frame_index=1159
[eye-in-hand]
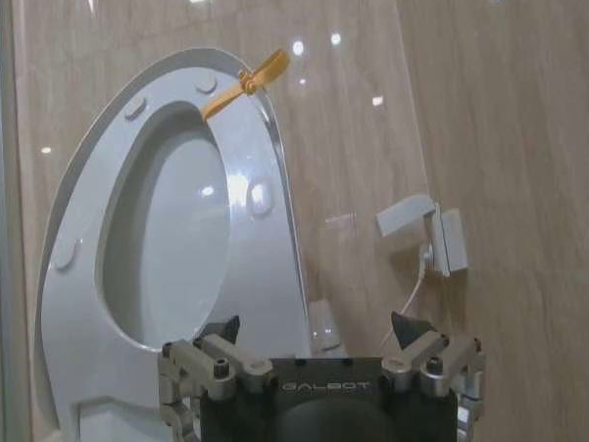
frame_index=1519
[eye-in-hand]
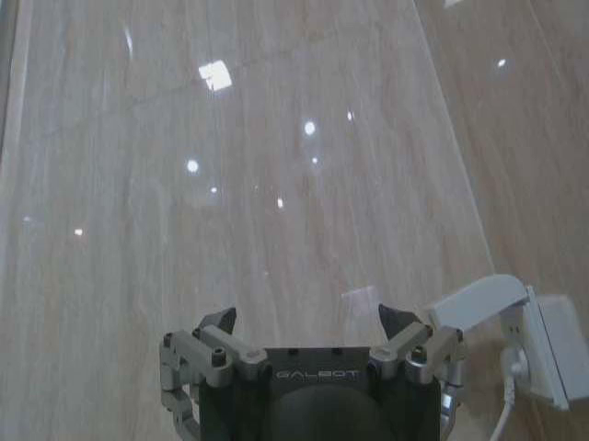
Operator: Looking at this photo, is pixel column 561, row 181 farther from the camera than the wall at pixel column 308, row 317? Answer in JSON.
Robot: {"result": false}
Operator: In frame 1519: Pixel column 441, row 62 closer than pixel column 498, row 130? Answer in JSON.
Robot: {"result": false}
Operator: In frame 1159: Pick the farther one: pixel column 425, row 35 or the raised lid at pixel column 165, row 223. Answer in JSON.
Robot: {"result": "pixel column 425, row 35"}
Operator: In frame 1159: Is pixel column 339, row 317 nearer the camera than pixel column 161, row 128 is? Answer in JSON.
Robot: {"result": false}
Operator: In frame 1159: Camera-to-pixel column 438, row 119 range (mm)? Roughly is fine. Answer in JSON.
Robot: {"result_mm": 605}
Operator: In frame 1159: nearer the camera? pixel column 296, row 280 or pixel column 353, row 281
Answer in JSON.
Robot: {"result": "pixel column 296, row 280"}
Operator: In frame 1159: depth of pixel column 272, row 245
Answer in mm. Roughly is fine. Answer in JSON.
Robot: {"result_mm": 397}
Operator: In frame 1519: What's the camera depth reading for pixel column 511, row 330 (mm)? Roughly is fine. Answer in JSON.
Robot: {"result_mm": 382}
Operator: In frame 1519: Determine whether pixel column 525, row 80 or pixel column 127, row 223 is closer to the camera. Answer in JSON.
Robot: {"result": "pixel column 525, row 80"}
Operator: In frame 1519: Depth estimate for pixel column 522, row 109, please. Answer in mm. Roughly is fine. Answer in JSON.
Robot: {"result_mm": 373}
